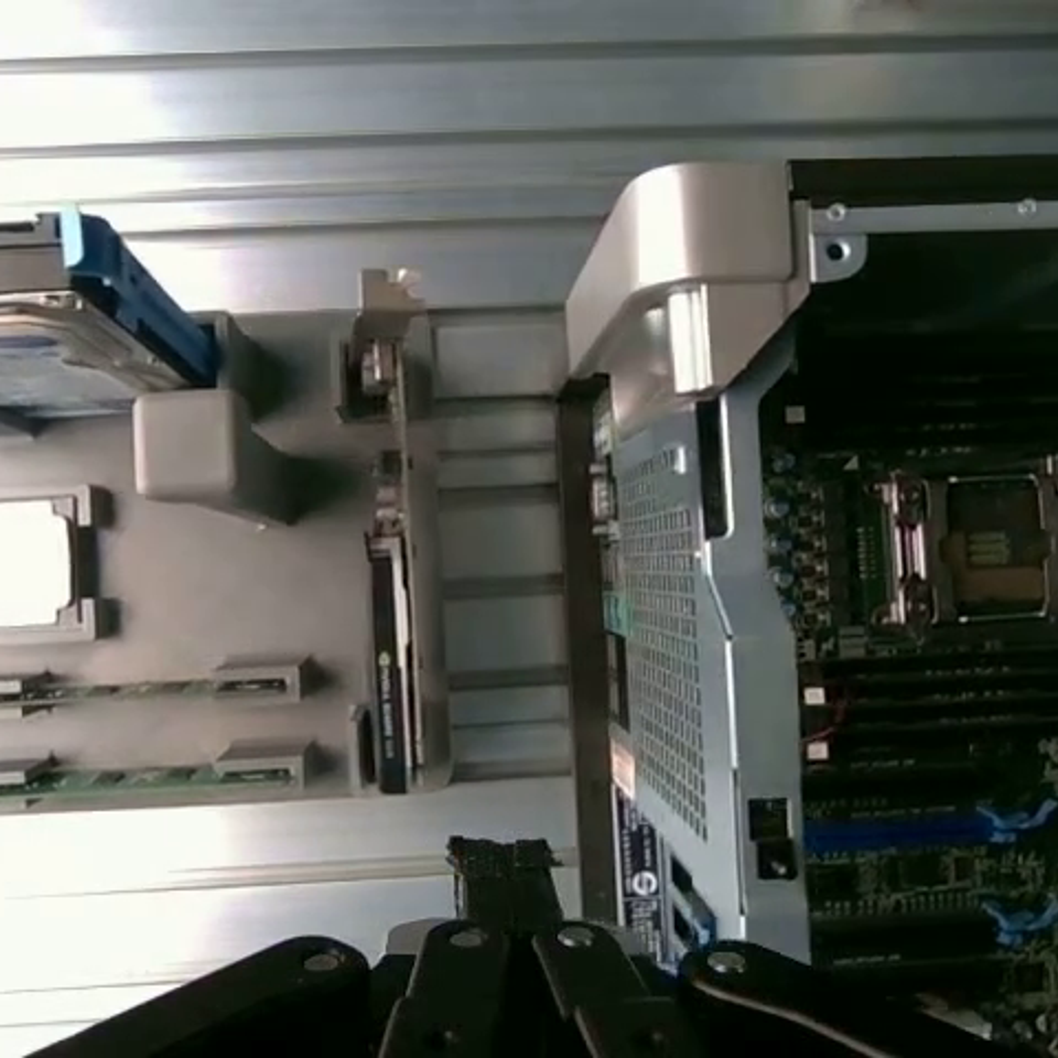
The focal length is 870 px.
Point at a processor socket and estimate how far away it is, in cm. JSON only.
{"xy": [984, 545], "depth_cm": 36.3}
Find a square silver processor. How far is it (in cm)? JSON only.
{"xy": [25, 541], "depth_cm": 35.4}
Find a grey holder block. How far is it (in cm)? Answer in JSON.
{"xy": [201, 452], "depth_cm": 23.4}
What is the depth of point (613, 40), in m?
0.387
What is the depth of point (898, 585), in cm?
35.9
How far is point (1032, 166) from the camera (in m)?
0.219
